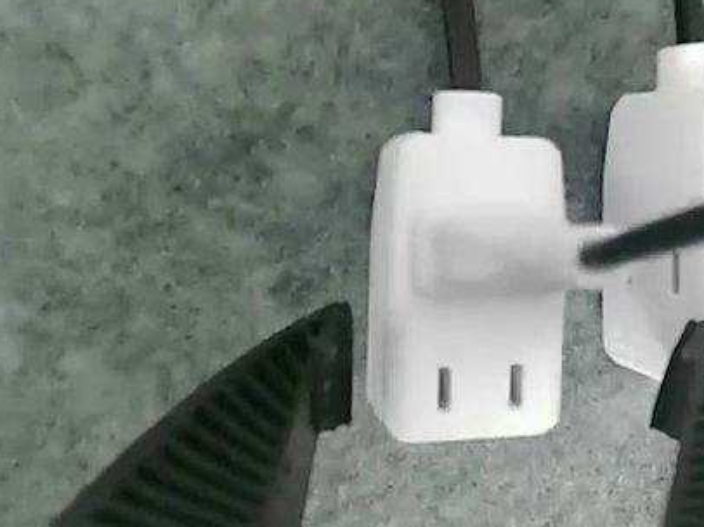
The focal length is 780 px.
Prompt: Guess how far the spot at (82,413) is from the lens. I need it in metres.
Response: Looks like 0.145 metres.

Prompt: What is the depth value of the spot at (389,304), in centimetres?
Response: Somewhere near 12.9 centimetres.

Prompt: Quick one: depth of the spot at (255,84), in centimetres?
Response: The spot at (255,84) sits about 13.5 centimetres away.

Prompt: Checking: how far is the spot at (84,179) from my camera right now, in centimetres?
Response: Roughly 13.6 centimetres from the viewpoint.

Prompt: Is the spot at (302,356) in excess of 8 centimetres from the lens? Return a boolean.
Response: true

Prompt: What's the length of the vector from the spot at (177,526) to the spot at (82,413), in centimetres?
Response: 6.3 centimetres or so.

